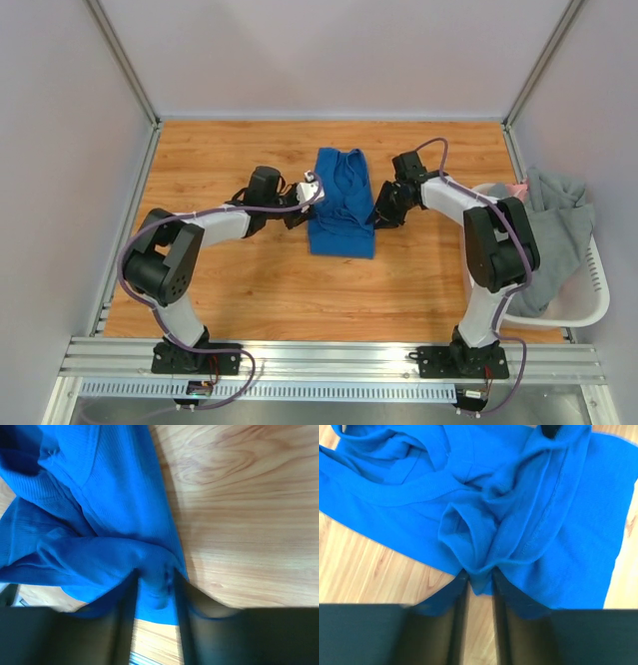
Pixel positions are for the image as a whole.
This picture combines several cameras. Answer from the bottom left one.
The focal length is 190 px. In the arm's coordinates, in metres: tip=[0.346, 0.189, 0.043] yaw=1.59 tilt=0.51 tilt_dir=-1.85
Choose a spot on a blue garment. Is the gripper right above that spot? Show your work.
Blue garment: at (90, 525)
Going straight down, the gripper lands at: (155, 570)
Offset right in the image ≈ -0.066 m
Offset up in the image ≈ 0.018 m
Image right, in the arm's axes = (cos(yaw), sin(yaw)) = (cos(1.59), sin(1.59)) = (-0.019, 1.000)
Image up, in the arm's axes = (-sin(yaw), cos(yaw)) = (-1.000, -0.019)
Move = offset right × image right + offset up × image up = -0.066 × (-0.019, 1.000) + 0.018 × (-1.000, -0.019) = (-0.017, -0.066) m
Target = tip + move = (0.346, 0.189) + (-0.017, -0.066) = (0.329, 0.123) m
Distance to move = √((-0.017)² + (-0.066)²) = 0.068 m
Lined up (within 0.02 m)? 0.068 ≥ 0.02, so no
